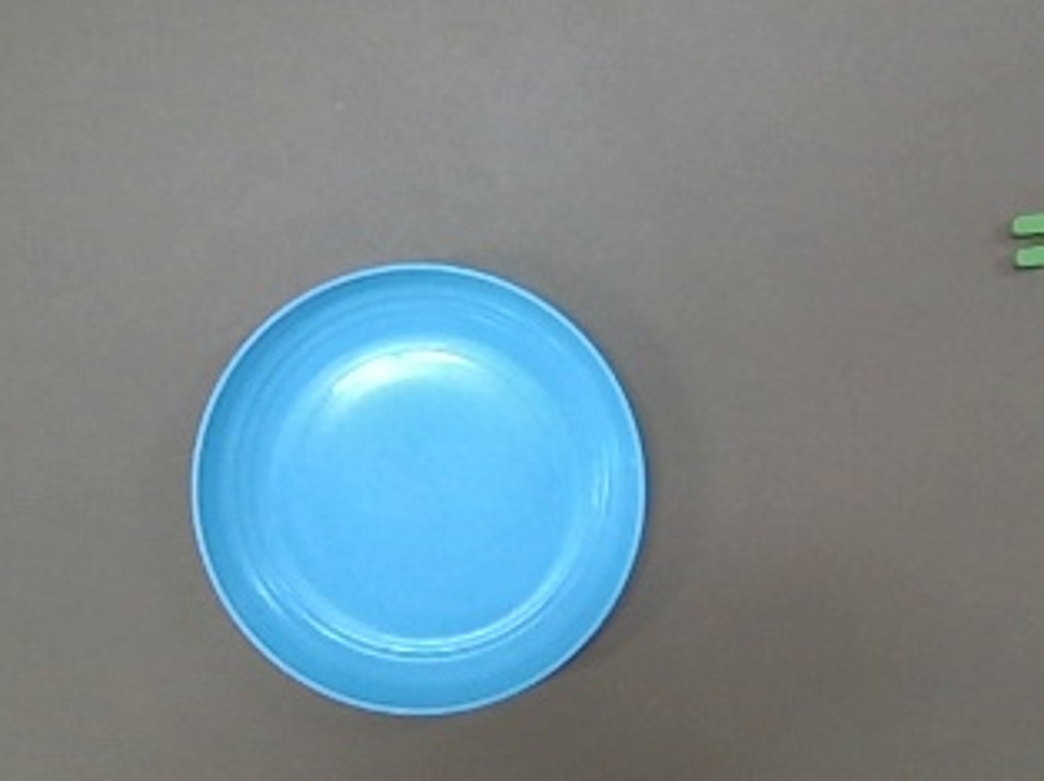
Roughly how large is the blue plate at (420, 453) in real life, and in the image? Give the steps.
Physical size ~ 19.7 cm
Edges: (194, 490), (643, 490)
Apparent size = 643 - 194 = 449 px
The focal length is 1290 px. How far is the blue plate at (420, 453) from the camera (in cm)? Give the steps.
Distance from the camera = focal length * physical size / apparent size = 1290 * 19.7 / 449 = 56.6 cm
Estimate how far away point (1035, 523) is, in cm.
59.0
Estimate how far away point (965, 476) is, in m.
0.59
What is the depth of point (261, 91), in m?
0.58
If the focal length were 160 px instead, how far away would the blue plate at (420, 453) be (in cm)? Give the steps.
Distance from the camera = focal length * physical size / apparent size = 160 * 19.7 / 449 = 7.0 cm
